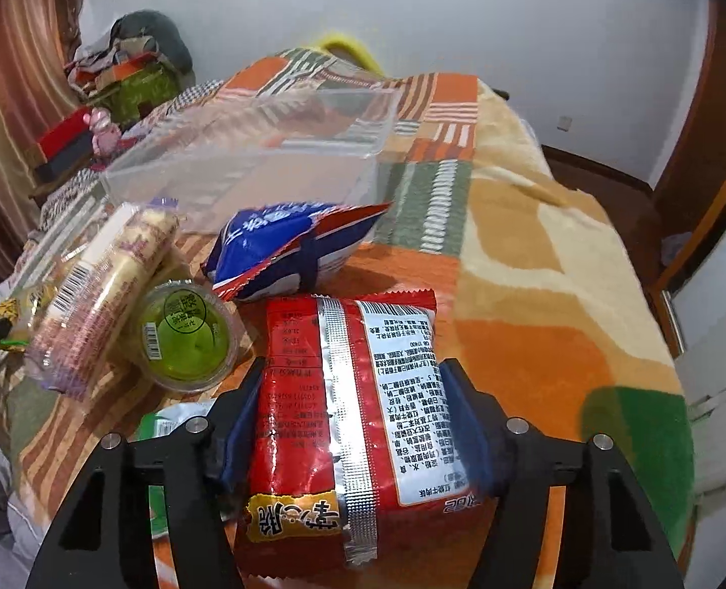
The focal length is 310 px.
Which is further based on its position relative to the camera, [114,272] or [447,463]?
[114,272]

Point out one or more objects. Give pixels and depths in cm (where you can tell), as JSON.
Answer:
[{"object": "clear plastic bin", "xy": [263, 156]}, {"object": "green jelly cup", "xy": [187, 338], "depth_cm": 13.4}, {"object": "biscuit roll", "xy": [107, 287], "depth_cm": 10.6}, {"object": "blue packet", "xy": [288, 242], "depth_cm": 12.8}, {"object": "red packet", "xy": [349, 408], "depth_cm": 8.9}]

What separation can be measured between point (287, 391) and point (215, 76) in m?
1.944

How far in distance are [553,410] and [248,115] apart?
1.261 feet

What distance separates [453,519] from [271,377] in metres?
0.074

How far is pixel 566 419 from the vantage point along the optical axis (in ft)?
0.410

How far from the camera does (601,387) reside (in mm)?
133

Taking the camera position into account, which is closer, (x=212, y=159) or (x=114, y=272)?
(x=114, y=272)

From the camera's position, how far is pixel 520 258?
0.675 feet

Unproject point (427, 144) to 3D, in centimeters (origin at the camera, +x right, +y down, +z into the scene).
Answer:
(7.5, -17.0, 32.0)

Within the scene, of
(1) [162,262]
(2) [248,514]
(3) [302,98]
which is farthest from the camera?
(3) [302,98]

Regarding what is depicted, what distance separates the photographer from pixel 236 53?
1.204 metres

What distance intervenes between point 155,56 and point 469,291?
192.4 cm

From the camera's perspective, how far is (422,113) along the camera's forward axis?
52.4 centimetres

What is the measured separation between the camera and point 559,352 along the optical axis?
15.2 centimetres

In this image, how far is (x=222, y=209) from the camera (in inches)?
8.57

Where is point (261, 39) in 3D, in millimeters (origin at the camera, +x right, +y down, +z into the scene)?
(-515, -1320, 1144)

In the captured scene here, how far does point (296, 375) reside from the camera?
0.314 feet
